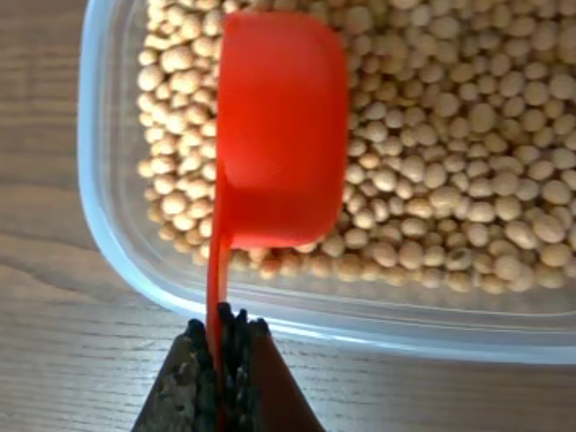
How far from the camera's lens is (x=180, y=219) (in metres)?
0.16

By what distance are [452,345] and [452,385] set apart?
3.09 inches

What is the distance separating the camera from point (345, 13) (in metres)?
0.15

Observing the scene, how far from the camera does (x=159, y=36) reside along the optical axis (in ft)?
0.49

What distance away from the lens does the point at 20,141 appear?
8.70 inches

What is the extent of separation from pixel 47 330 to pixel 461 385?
175mm

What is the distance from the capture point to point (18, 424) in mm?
239

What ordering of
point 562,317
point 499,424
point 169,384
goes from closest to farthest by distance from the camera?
point 169,384 < point 562,317 < point 499,424

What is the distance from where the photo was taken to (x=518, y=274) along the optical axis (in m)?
0.15

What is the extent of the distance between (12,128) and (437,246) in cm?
18.4

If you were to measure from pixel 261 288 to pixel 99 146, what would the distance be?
6.2cm

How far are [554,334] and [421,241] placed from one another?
0.130 ft

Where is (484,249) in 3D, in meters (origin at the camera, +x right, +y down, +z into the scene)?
(0.054, 0.009, 0.158)

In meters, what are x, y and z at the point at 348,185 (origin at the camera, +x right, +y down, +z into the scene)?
(0.017, -0.009, 0.162)

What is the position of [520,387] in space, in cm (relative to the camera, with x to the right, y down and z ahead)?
(8.3, 6.2, 21.0)

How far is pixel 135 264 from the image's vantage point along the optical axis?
14.6cm

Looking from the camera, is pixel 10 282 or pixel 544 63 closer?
pixel 544 63

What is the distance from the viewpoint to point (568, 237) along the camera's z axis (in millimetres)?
153

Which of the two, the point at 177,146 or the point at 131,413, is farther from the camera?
the point at 131,413

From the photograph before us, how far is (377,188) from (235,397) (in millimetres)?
101

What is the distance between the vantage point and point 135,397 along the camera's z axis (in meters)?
0.23

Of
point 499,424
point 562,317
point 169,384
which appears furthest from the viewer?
point 499,424

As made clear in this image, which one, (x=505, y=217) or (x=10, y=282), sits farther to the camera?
(x=10, y=282)
